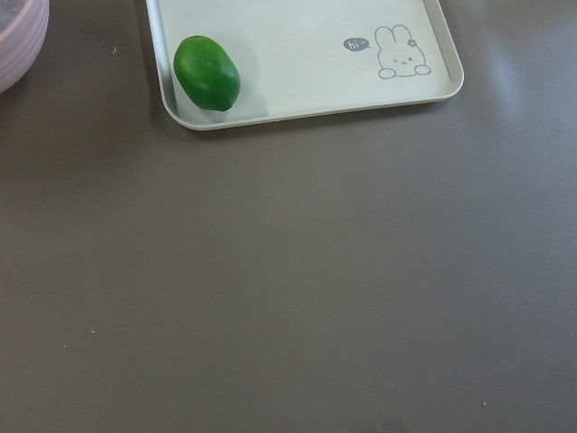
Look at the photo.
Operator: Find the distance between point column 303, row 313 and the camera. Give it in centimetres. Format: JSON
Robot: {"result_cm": 36.0}
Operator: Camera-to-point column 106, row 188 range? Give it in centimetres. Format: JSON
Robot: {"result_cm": 35.9}
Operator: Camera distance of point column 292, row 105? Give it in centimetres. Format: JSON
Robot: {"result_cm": 40.8}
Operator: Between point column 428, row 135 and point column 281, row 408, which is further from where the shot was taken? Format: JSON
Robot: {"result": "point column 428, row 135"}
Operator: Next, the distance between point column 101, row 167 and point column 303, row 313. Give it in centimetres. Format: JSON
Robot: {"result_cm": 21.3}
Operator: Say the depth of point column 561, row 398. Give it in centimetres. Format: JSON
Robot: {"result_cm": 37.9}
